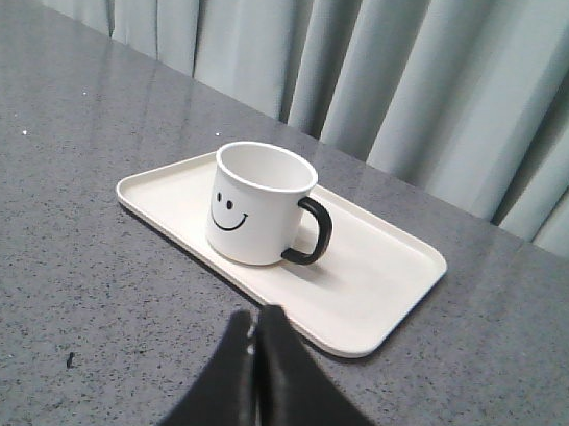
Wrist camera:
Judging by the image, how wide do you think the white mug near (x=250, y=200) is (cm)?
That'd be about 10.5 cm.
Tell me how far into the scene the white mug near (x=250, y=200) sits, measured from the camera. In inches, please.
I'd say 16.9 in.
